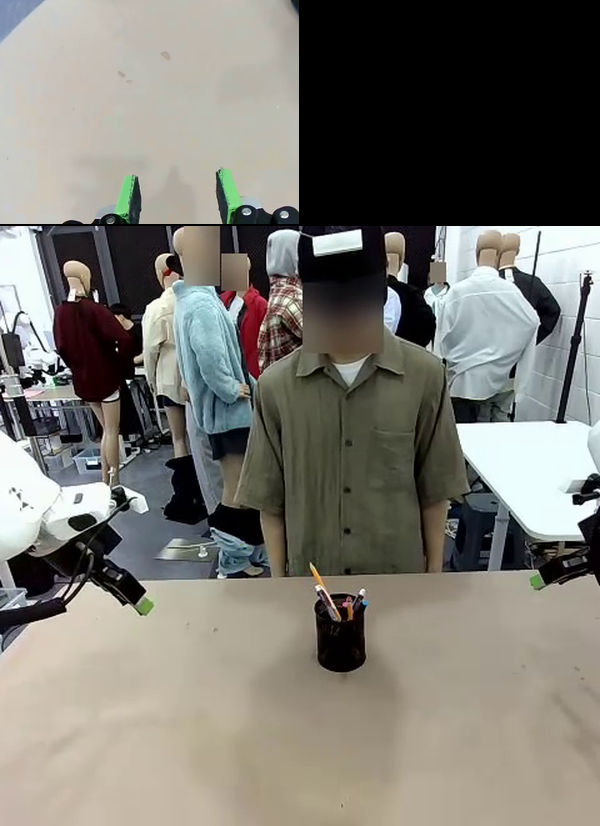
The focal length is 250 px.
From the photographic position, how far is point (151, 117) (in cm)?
28.6

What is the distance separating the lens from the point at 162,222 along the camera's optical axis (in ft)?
0.889

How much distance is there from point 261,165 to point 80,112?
0.228 metres

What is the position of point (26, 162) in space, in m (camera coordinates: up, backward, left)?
(-0.064, -0.288, 0.160)

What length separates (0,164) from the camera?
11.41 inches

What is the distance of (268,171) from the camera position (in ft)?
0.886

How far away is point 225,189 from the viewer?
0.121 metres

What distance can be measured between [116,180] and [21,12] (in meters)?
1.395

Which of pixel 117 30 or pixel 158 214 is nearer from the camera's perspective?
pixel 158 214

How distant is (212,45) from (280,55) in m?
0.094

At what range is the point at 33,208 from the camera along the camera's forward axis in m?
0.281

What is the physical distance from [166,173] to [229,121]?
0.315 feet

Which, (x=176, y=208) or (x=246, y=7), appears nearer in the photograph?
(x=176, y=208)

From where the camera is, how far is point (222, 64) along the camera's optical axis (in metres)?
0.289

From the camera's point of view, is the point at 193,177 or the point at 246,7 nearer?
the point at 193,177

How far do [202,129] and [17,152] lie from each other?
0.781 feet

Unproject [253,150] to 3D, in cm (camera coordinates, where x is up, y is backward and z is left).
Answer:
(-4.6, -27.4, -12.4)

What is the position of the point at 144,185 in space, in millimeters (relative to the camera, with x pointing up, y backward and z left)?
(-84, -277, 6)

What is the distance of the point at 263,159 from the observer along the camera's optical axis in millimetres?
272

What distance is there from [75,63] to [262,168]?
26.5 cm

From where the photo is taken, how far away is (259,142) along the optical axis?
275 millimetres
